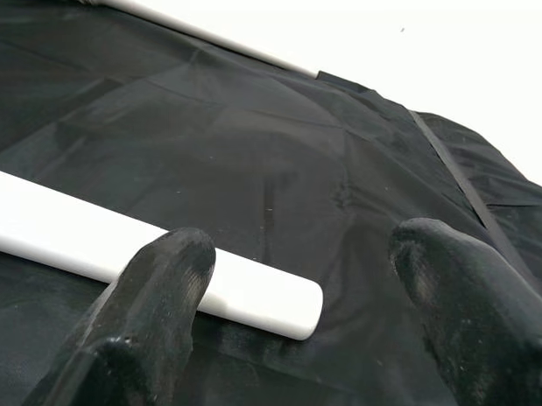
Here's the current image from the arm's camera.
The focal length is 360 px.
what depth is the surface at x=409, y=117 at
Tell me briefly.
Depth: 529 millimeters.
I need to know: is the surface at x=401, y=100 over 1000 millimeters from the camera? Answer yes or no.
No
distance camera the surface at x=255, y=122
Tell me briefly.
Around 315 millimeters.
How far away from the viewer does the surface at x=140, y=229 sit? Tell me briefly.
Maybe 151 millimeters.
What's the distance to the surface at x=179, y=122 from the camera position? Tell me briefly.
It's about 275 millimeters away.
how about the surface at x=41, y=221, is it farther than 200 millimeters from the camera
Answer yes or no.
No
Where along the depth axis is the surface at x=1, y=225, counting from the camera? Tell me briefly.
Maybe 135 millimeters.
